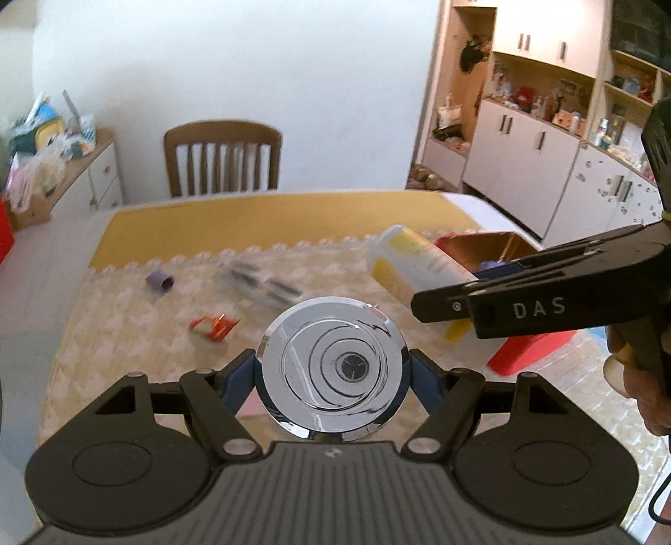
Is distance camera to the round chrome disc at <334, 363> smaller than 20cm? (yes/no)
yes
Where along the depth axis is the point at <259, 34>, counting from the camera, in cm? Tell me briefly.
The point at <259, 34> sits 82.2cm from the camera.
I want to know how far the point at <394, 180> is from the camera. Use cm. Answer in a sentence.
In camera coordinates, the point at <394, 180> has a depth of 143.1cm.
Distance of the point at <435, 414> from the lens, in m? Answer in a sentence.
The distance from the camera to the point at <435, 414> is 0.072m.
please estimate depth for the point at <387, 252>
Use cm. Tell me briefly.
The point at <387, 252> sits 19.4cm from the camera.
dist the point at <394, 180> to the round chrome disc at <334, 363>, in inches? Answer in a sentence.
The vector from the point at <394, 180> to the round chrome disc at <334, 363> has a length of 56.2in.
